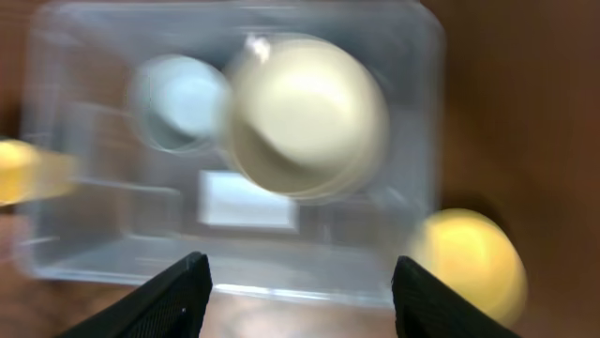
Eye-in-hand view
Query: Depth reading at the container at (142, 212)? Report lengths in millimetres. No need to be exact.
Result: 426mm
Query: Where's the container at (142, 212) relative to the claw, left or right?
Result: Left
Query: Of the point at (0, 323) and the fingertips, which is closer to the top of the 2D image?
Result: The fingertips
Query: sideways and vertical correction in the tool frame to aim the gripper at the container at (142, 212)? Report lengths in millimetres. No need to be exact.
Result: Left: 219mm / down: 163mm
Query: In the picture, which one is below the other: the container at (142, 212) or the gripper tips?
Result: The gripper tips
